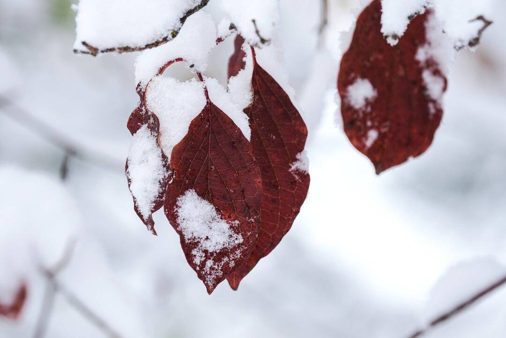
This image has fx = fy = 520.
[request] Could you tell me the width of the cluster of leaves near [235, 171] in inches? Reply in plain English.
[reply] I'd put it at 2.2 in.
[request] Report the depth value at the cluster of leaves near [235, 171]. Give it in inches. Reply in plain English.
[reply] About 6.1 in from the camera.
